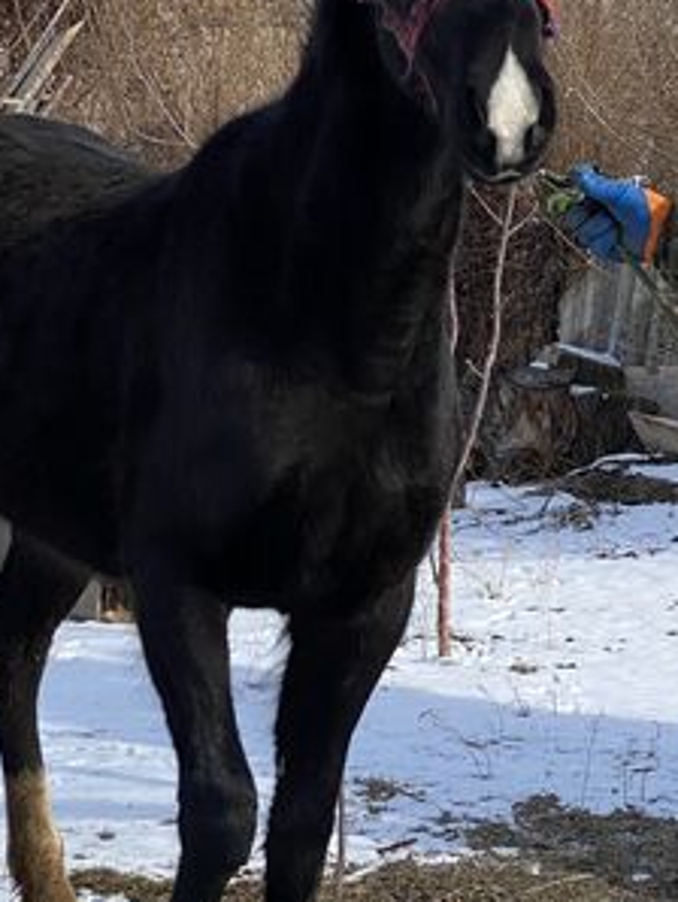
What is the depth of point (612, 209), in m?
3.627
